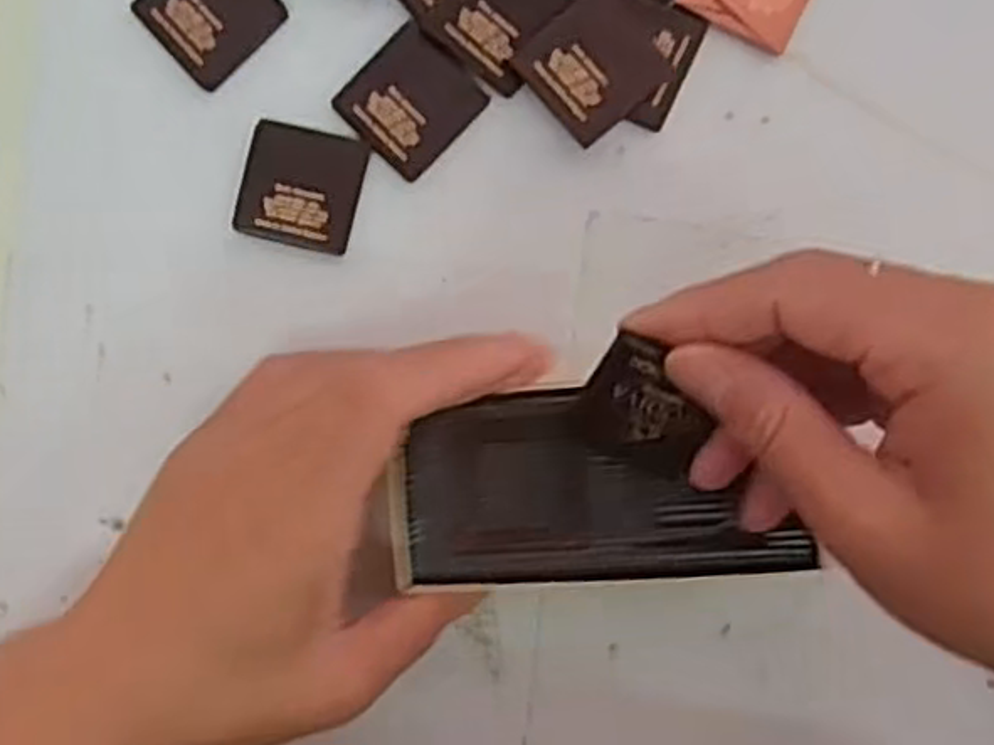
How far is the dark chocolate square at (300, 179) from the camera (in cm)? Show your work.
Opposite edges: (313, 129), (285, 247)
Physical span ≈ 3.6 cm
Span in pixels = √((313 - 285)² + (247 - 129)²) = 121 px
Focal length ≈ 1100 px
Distance from the camera = focal length · physical span / span in pixels = 1100 · 3.6 / 121 = 32.7 cm
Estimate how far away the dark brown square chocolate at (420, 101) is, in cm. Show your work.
Opposite edges: (454, 61), (368, 150)
Physical span ≈ 3.6 cm
Span in pixels = √((454 - 368)² + (150 - 61)²) = 124 px
Distance from the camera = focal length · physical span / span in pixels = 1100 · 3.6 / 124 = 31.9 cm
